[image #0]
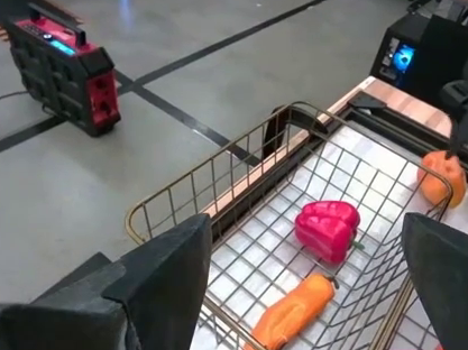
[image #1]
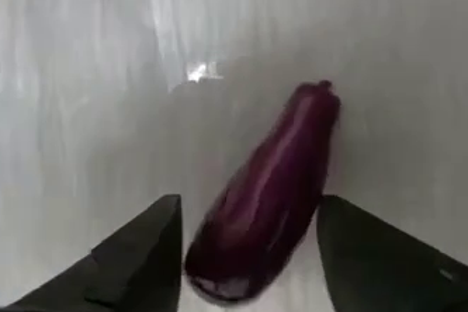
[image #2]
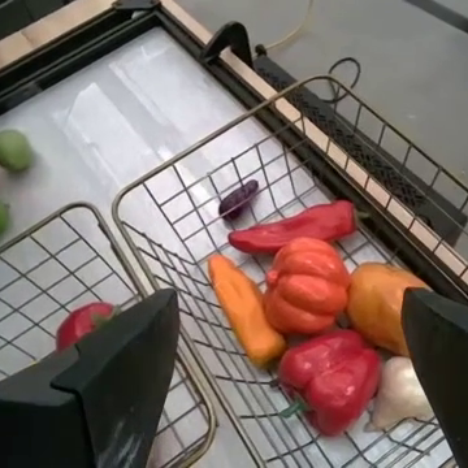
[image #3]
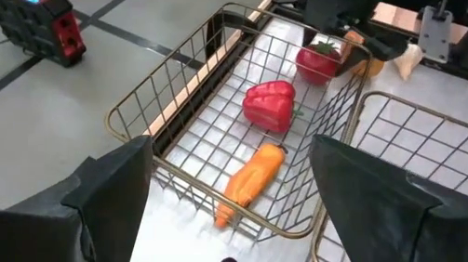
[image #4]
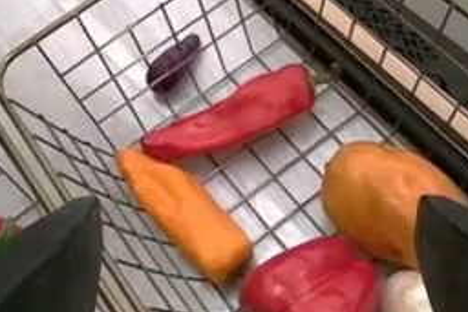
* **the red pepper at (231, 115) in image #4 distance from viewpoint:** 41.0 cm
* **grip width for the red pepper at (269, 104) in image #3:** 7.1 cm
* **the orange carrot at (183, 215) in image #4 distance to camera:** 38.1 cm
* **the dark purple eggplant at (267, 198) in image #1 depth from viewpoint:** 9.8 cm
